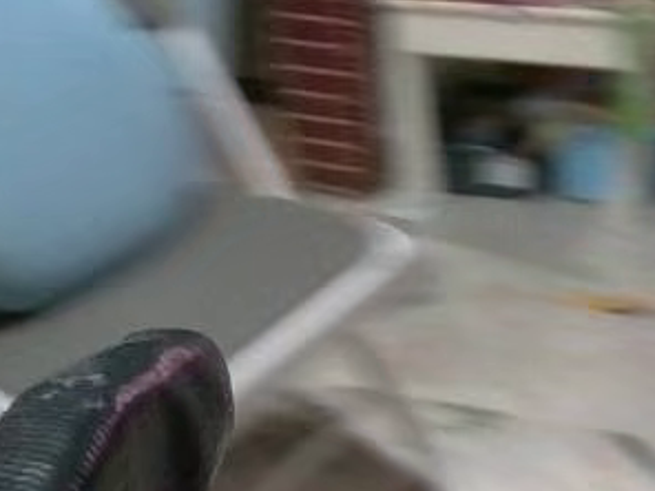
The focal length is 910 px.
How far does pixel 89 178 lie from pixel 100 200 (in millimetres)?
23

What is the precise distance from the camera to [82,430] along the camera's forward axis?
72 millimetres

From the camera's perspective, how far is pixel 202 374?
0.10 m

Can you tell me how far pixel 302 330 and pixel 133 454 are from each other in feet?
2.44

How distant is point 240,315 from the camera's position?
849 mm

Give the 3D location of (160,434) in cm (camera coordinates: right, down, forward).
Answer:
(-1.5, 1.7, 8.2)

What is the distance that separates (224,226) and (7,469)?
918mm

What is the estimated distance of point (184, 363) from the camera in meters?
0.09

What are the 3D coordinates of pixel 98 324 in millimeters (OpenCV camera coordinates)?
(-211, 75, 873)

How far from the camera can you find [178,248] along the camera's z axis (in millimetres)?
960

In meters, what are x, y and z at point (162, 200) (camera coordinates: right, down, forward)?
(-0.163, -0.043, 0.945)

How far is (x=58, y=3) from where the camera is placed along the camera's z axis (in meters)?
0.91

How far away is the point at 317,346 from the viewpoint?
2.713ft

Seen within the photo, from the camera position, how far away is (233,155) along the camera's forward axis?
105.8 cm

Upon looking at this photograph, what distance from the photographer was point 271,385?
2.603 feet
